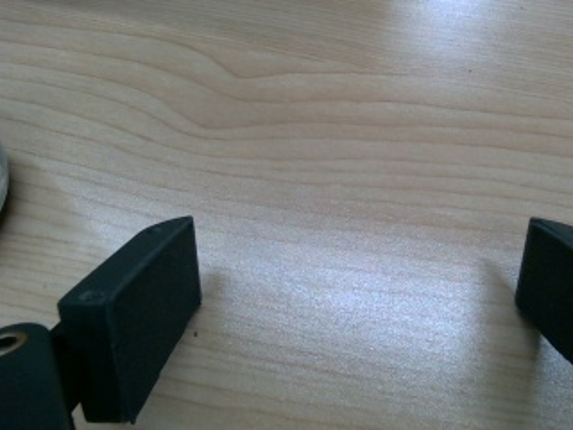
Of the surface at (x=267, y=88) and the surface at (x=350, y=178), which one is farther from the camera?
Farther: the surface at (x=267, y=88)
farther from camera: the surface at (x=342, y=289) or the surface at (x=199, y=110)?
Looks like the surface at (x=199, y=110).
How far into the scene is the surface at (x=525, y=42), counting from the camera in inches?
That's 5.5 inches.
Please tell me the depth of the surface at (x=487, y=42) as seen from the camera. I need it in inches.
It's 5.6 inches away.
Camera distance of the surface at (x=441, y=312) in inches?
It's roughly 3.8 inches from the lens.
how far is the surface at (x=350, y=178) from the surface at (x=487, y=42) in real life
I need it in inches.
It's about 3.3 inches.
